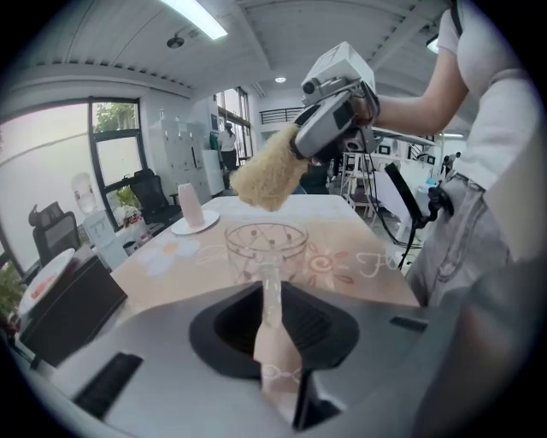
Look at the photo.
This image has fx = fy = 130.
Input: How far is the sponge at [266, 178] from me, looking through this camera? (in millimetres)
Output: About 111 millimetres from the camera.
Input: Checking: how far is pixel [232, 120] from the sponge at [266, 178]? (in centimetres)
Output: Best guess: 515.6 centimetres.
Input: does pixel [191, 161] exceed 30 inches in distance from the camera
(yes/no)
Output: yes
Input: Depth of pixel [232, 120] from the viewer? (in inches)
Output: I'd say 148.1 inches.
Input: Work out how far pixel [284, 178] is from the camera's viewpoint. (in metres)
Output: Close to 0.116 metres.
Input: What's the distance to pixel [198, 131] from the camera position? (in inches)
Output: Roughly 82.6 inches from the viewpoint.
